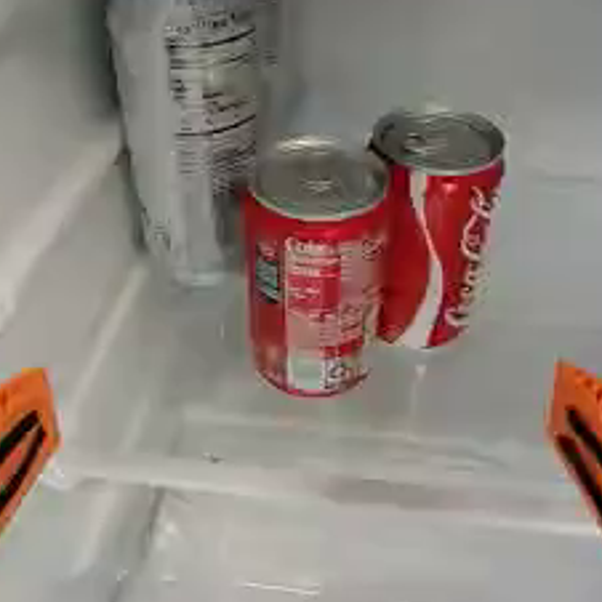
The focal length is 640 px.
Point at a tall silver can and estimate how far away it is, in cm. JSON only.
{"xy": [179, 17], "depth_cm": 25.5}
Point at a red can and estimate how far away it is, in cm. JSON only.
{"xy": [315, 206], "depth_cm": 23.6}
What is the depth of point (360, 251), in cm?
24.4
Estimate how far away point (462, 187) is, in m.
0.26
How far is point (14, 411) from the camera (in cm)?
16.0
